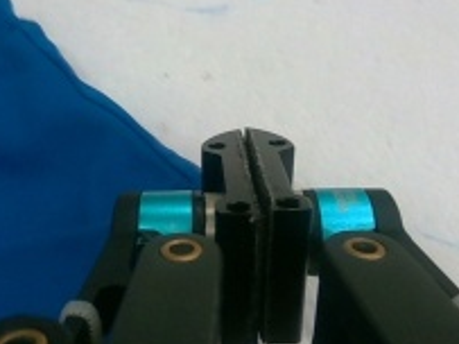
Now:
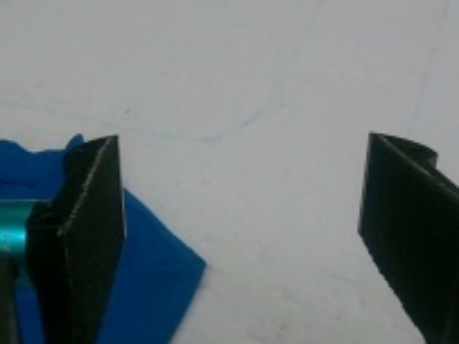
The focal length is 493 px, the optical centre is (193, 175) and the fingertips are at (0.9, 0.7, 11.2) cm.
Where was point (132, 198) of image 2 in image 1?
[101, 95]
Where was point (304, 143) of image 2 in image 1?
[351, 27]
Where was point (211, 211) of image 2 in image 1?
[222, 122]
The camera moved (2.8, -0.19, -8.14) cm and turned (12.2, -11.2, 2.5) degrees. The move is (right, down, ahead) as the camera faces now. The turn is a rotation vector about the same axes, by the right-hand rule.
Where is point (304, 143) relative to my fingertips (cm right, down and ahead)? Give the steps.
Same point in image 1: (351, 27)
Lens distortion: small
Corrected for the turn = (351, 27) rotated by (-12.2, 11.2, -2.5) degrees = (452, 120)
Disparity in x = 452 - 304 = 148 px
Pixels from centre = 452 - 193 = 259 px
Depth = (focal length · move right - pixels from centre · move ahead) / disparity = (493 · 2.8 - 259 · (-8.14)) / 148 = (1380.4 - (-2108.26)) / 148 = 3488.66 / 148 = 23.6 cm
Right of the camera = (x - centre x) · depth / focal length = (304 - 193) · 23.6 / 493 = 5.3 cm
Down from the camera = (y - centre y) · depth / focal length = (143 - 175) · 23.6 / 493 = -1.5 cm
Offset = (right, down, depth) - fingertips = (5.3, -1.5, 23.6) - (0.9, 0.7, 11.2) = (4.4, -2.2, 12.4) cm
Between the fingers? no
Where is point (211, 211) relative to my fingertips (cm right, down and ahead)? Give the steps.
Same point in image 1: (222, 122)
Lens distortion: small
Corrected for the turn = (222, 122) rotated by (-12.2, 11.2, -2.5) degrees = (321, 224)
Disparity in x = 321 - 211 = 110 px
Pixels from centre = 321 - 193 = 128 px
Depth = (focal length · move right - pixels from centre · move ahead) / disparity = (493 · 2.8 - 128 · (-8.14)) / 110 = (1380.4 - (-1041.92)) / 110 = 2422.32 / 110 = 22.0 cm
Right of the camera = (x - centre x) · depth / focal length = (211 - 193) · 22.0 / 493 = 0.8 cm
Down from the camera = (y - centre y) · depth / focal length = (211 - 175) · 22.0 / 493 = 1.6 cm
Offset = (right, down, depth) - fingertips = (0.8, 1.6, 22.0) - (0.9, 0.7, 11.2) = (-0.1, 0.9, 10.8) cm
Between the fingers? no
